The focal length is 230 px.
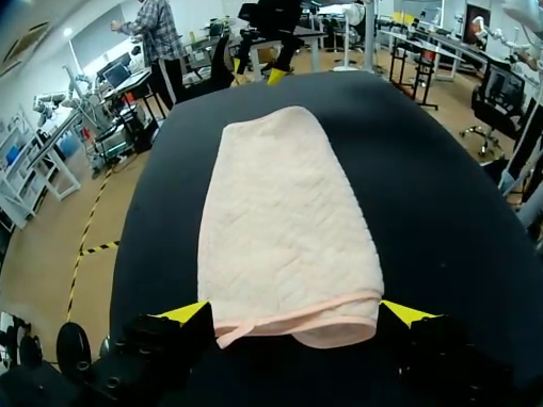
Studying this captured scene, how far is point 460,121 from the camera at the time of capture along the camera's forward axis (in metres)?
1.611

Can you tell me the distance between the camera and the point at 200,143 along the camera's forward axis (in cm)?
44.8

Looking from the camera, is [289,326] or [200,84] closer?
[289,326]

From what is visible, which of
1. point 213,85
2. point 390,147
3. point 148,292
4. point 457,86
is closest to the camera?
point 148,292

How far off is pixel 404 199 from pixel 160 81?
2.053 metres

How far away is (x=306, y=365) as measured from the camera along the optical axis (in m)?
0.174

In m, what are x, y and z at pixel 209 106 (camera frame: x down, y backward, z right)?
(-0.273, -0.575, -0.176)

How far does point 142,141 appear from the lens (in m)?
1.954

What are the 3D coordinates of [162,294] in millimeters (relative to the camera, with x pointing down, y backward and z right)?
(111, -245, -140)

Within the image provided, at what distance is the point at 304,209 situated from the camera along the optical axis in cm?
26.2

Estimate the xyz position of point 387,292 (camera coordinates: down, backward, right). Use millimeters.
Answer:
(95, -206, 124)

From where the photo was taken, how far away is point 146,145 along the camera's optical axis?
1957 millimetres

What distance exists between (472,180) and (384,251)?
0.805 feet

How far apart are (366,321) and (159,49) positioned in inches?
82.79

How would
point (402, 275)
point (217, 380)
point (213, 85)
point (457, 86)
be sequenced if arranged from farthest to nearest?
point (457, 86) → point (213, 85) → point (402, 275) → point (217, 380)

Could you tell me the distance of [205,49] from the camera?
1.886m

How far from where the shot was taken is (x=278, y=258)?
22.3cm

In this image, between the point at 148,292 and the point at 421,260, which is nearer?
the point at 421,260

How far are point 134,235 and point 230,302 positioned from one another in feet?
0.722

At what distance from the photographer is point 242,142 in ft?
1.249

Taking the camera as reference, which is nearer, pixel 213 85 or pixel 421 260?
pixel 421 260

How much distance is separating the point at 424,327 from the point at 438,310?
0.184 metres

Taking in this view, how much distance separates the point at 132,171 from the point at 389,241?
6.950 feet
